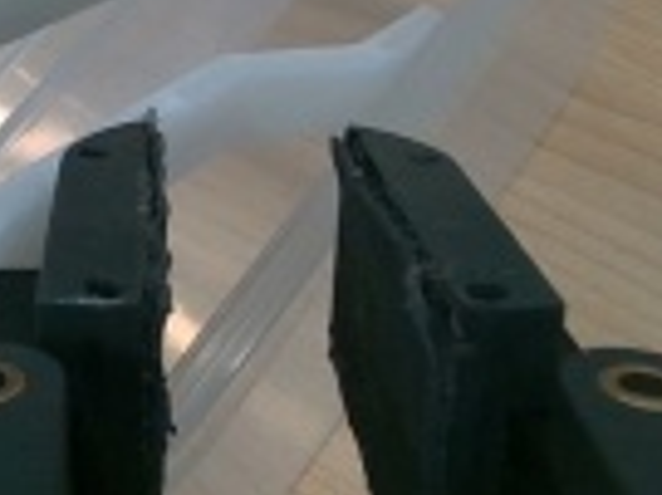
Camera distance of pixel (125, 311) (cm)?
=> 7.7 cm
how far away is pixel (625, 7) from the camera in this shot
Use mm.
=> 244 mm
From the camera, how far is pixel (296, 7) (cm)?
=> 25.2 cm
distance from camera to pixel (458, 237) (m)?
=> 0.088 m
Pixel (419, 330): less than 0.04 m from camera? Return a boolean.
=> False
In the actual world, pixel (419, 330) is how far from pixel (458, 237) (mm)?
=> 9 mm
